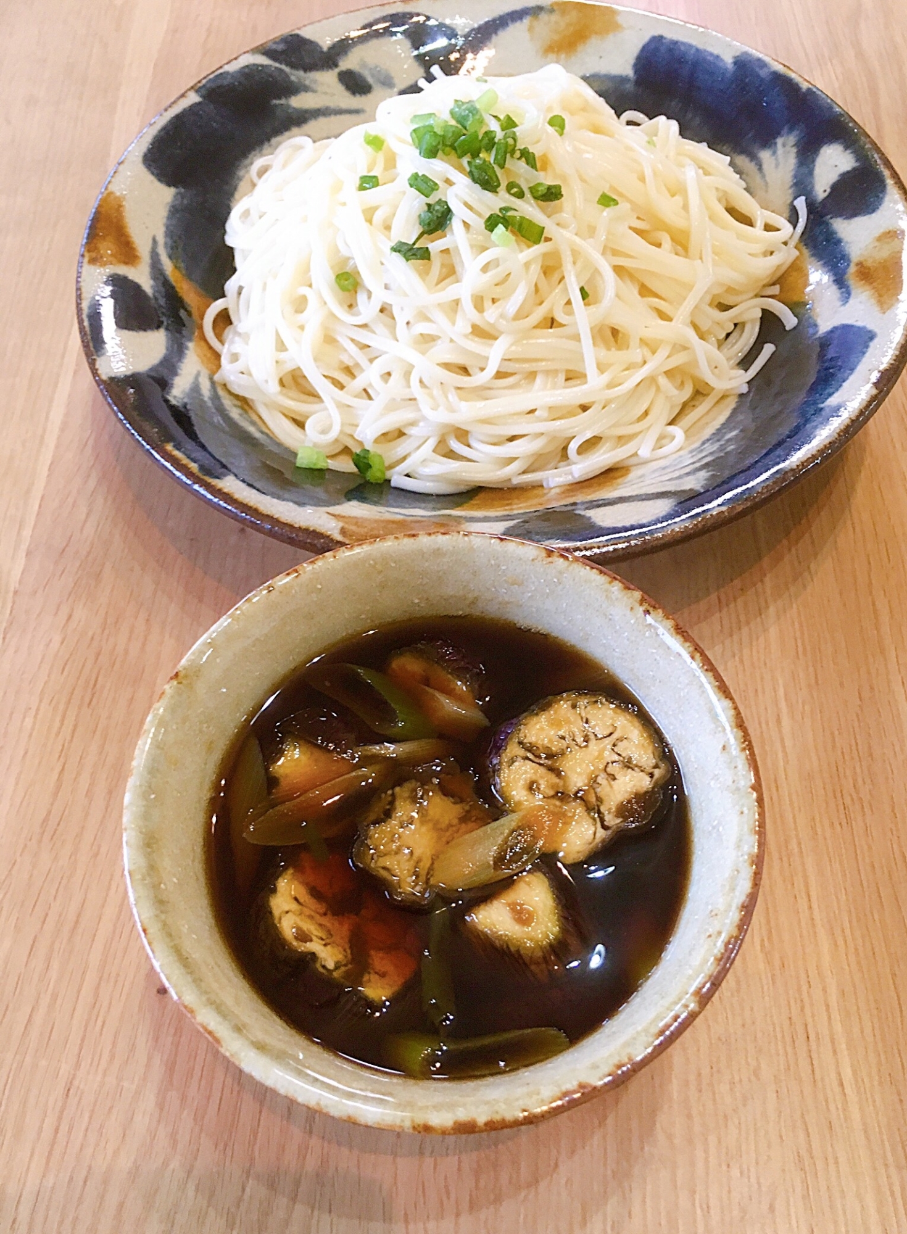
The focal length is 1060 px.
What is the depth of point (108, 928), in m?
0.267
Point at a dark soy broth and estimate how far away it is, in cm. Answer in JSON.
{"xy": [479, 976], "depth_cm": 22.2}
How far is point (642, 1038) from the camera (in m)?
0.183
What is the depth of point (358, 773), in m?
0.239
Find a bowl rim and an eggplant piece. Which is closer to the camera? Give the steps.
Bowl rim: at (576, 1087), depth ≈ 17.9 cm
Eggplant piece: at (582, 766), depth ≈ 23.3 cm
Depths: 17.9 < 23.3
Closer: bowl rim
